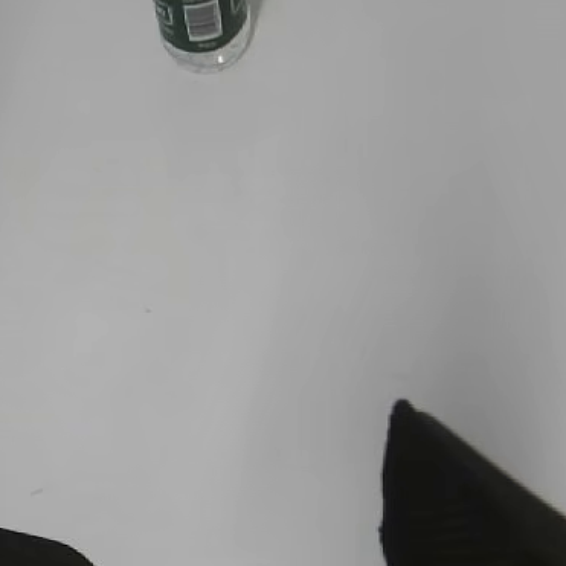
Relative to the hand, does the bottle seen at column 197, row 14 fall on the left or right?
right

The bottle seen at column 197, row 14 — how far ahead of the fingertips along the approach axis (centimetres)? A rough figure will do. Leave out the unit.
35

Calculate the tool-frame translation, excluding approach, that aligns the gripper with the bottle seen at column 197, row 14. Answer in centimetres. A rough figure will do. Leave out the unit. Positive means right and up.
(1, 5)

